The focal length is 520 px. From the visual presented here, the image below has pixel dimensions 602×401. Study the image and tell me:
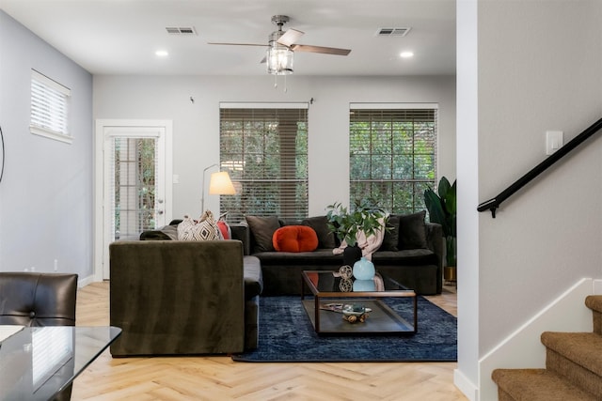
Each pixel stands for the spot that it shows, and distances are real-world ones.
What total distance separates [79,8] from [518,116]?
12.1ft

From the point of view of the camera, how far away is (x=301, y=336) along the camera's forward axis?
378 cm

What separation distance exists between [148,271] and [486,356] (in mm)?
2054

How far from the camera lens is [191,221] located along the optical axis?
4.34 m

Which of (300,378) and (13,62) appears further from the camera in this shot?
(13,62)

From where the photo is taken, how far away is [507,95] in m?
2.50

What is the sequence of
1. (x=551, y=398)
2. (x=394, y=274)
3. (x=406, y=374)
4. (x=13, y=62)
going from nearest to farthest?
1. (x=551, y=398)
2. (x=406, y=374)
3. (x=13, y=62)
4. (x=394, y=274)

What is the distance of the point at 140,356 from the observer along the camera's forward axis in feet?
10.9

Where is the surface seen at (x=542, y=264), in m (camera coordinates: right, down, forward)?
(1.17, 0.31, 2.50)

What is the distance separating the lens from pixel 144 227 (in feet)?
22.2

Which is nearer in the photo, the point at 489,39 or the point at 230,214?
the point at 489,39

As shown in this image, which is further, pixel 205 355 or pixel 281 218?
pixel 281 218

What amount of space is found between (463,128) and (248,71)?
4.27m

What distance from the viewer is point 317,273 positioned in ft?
15.3

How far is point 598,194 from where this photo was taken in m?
2.51

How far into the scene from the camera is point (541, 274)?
2.50 metres

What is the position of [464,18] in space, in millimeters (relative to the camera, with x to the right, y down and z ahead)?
(848, -948, 2676)

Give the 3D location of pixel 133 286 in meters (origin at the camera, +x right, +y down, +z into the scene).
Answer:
(-1.07, 0.55, 3.28)

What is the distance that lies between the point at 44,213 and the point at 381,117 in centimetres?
420

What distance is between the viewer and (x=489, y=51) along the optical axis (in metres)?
2.49

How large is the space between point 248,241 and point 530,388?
395 cm

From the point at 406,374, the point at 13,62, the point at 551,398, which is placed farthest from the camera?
the point at 13,62

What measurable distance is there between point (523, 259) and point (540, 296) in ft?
0.65
